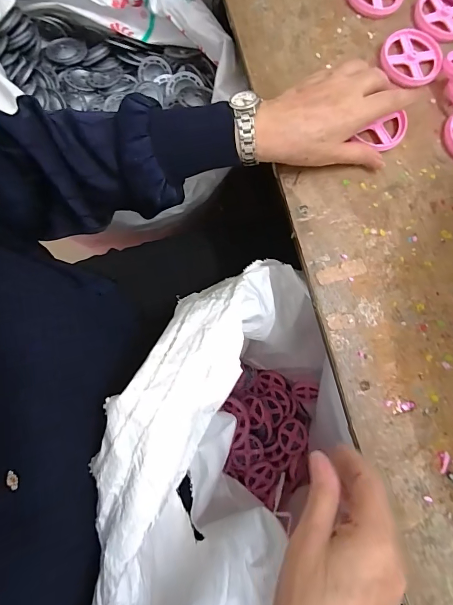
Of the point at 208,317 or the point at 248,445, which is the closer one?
the point at 208,317

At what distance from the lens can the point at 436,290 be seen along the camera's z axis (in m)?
0.331

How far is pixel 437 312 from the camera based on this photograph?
0.329 meters

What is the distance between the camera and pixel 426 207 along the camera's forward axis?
1.105ft

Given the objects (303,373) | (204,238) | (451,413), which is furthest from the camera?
(303,373)

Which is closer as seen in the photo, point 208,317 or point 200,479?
point 208,317

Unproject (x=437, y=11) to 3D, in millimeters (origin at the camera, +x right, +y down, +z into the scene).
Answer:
(237, -328, 347)

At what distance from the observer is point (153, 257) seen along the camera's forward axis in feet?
1.640

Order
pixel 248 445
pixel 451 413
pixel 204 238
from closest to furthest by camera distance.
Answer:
pixel 451 413
pixel 204 238
pixel 248 445

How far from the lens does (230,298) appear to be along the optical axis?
327 millimetres

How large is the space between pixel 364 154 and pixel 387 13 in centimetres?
19.3

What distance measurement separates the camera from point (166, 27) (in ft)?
1.639

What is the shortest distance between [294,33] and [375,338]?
0.330 m

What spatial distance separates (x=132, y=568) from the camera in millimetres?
347

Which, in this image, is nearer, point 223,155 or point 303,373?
point 223,155

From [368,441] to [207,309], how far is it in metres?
0.174

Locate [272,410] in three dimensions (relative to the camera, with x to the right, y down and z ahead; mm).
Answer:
(101, 217, 808)

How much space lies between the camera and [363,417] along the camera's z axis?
32.0 centimetres

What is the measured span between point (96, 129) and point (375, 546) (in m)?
0.359

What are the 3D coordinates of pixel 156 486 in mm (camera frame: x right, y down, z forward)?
(-45, 117, 264)

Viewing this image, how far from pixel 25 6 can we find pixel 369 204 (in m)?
0.579

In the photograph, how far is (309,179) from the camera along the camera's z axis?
33.0cm

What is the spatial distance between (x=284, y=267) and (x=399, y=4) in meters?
0.324
